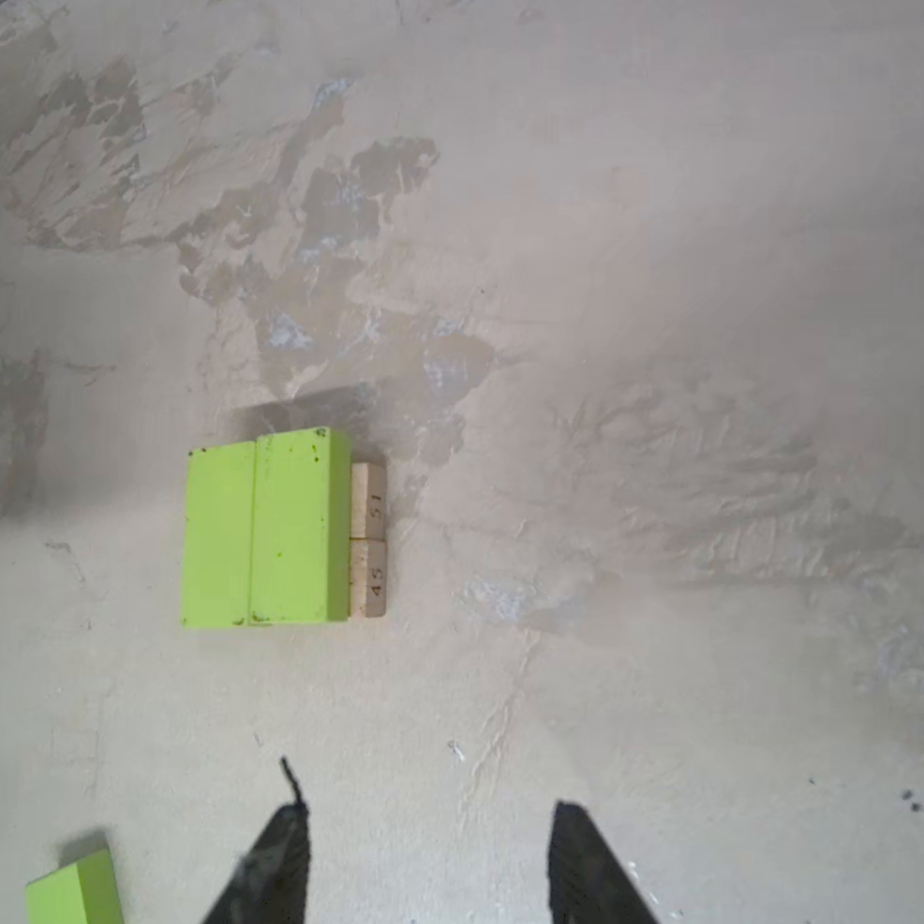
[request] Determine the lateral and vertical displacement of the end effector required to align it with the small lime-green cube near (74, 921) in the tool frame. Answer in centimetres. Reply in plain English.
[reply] It's 13.1cm left and 15.5cm down.
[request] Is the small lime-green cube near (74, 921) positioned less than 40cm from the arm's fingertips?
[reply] yes
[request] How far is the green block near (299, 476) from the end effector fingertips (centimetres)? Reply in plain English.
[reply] 13.5cm in a straight line.
